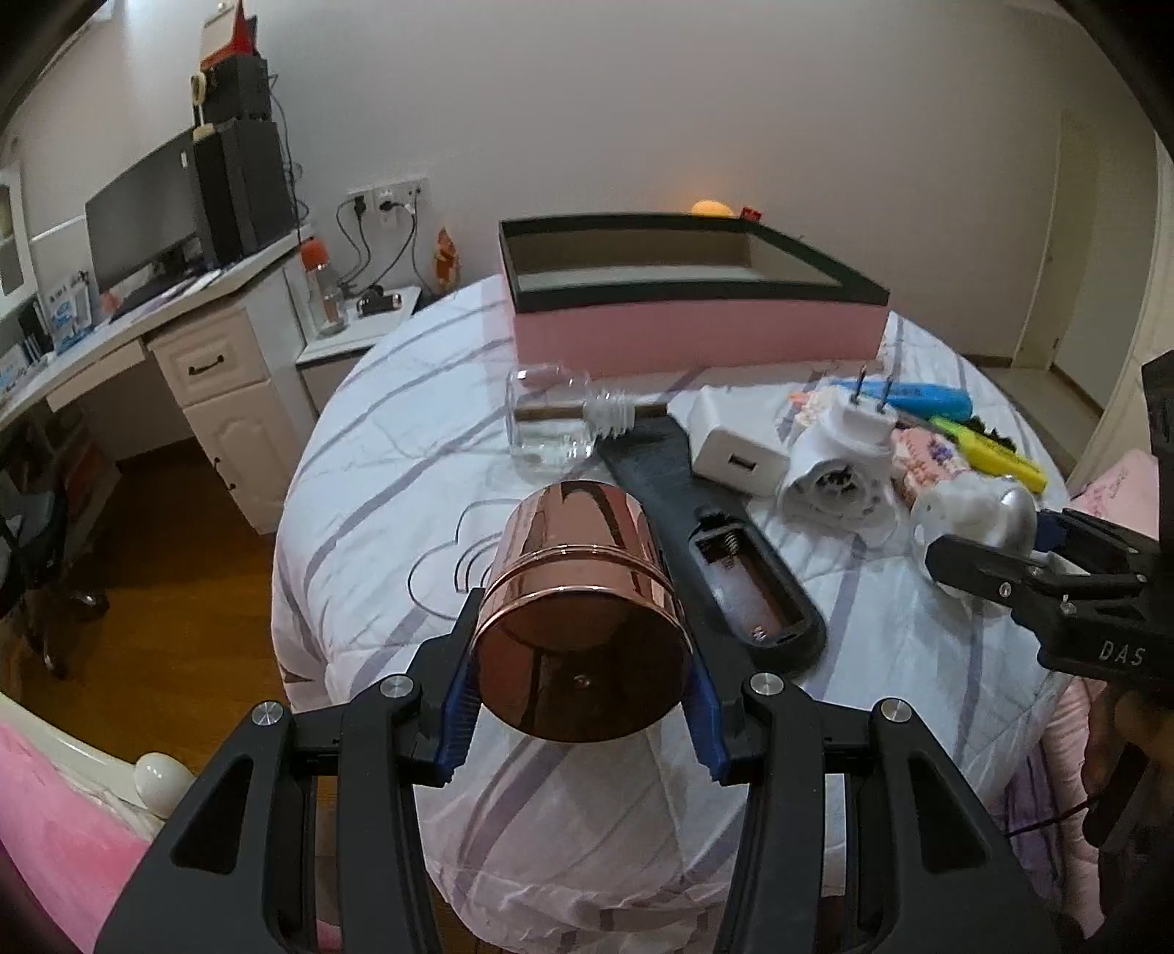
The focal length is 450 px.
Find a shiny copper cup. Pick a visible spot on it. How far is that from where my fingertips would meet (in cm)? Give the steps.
Where the fingertips would meet: pixel (574, 600), depth ~ 13.1 cm
Shiny copper cup: pixel (584, 618), depth ~ 8.1 cm
Ahead = object depth - fingertip depth = 8.1 - 13.1 = -5.0 cm
Right of the fingertips ~ 0.2 cm
Down from the fingertips ~ -1.0 cm
Total distance = sqrt(ahead**2 + right**2 + down**2) = sqrt((-5.0)**2 + 0.2**2 + (-1.0)**2) = 5.1 cm
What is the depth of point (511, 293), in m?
0.248
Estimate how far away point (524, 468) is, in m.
0.207
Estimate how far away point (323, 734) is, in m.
0.064
